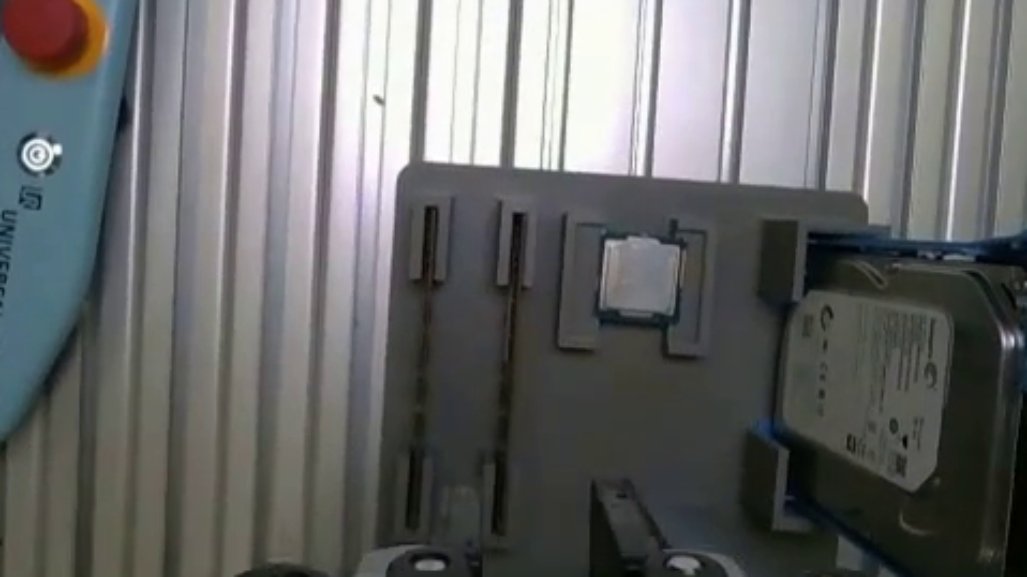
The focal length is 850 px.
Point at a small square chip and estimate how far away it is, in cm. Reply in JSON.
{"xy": [639, 279], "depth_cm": 35.6}
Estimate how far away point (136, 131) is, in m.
0.363
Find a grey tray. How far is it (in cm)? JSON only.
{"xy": [646, 434], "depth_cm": 36.9}
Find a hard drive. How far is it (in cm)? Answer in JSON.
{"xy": [892, 389], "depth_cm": 27.8}
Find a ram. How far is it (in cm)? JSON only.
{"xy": [504, 397], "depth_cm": 36.3}
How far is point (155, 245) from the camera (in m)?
0.367
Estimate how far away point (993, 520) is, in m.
0.229
